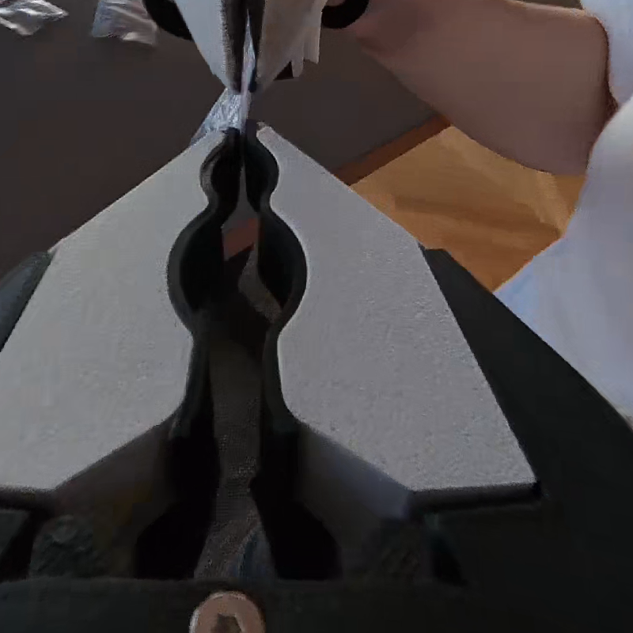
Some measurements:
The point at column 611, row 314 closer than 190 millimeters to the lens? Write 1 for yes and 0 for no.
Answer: 0
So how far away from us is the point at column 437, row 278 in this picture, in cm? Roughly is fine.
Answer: 9 centimeters
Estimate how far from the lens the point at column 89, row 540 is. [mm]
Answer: 63 millimeters
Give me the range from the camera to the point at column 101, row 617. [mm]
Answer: 56 millimeters
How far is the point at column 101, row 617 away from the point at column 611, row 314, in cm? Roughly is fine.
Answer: 26 centimeters
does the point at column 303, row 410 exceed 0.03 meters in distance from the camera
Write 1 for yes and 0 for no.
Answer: 1
